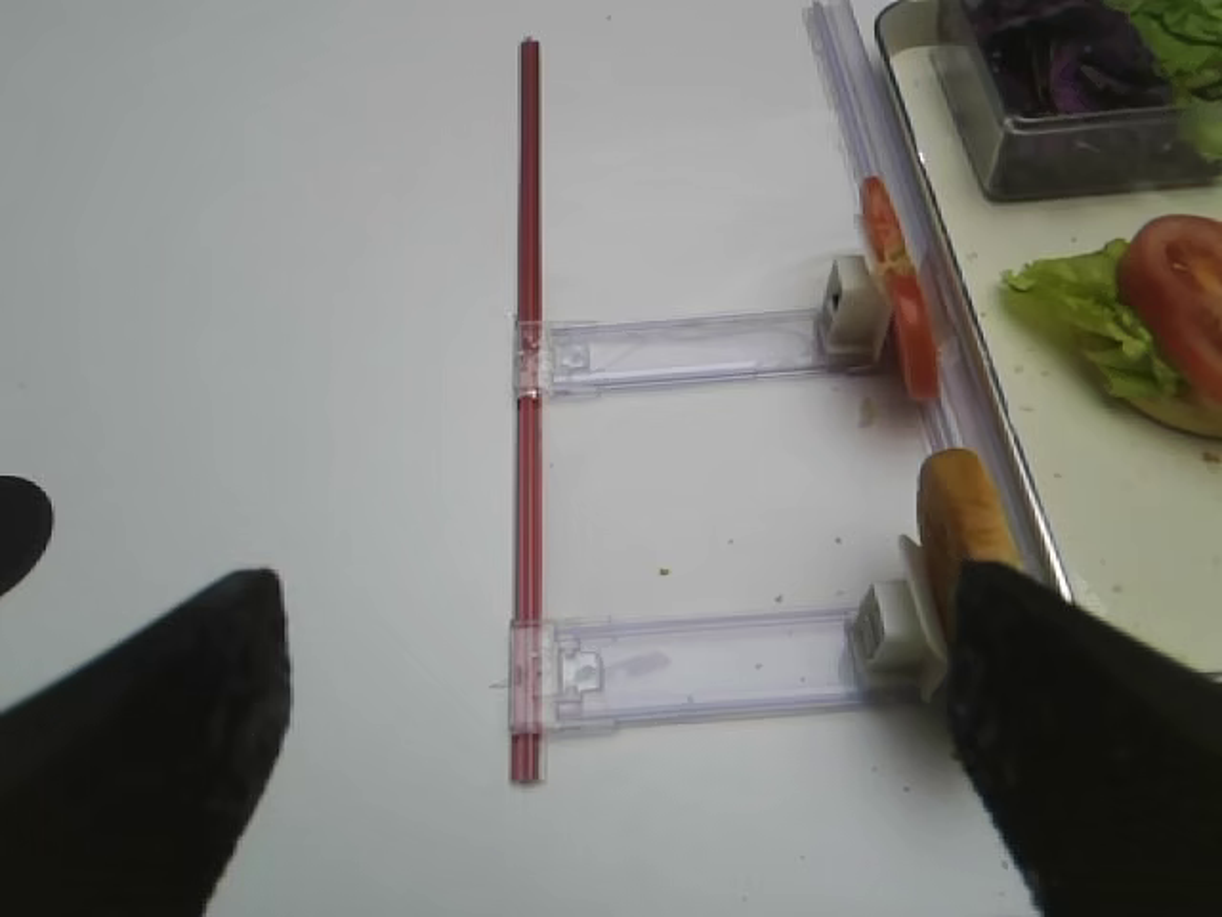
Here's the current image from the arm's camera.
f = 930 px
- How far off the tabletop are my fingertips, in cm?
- The drop is 21.1 centimetres.
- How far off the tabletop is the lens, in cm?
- It's 32.8 centimetres up.
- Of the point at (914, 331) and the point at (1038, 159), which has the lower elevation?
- It's the point at (1038, 159).
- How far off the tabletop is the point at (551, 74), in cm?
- It's 0.0 centimetres up.
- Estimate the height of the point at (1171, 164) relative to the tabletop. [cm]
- Its height is 1.5 centimetres.
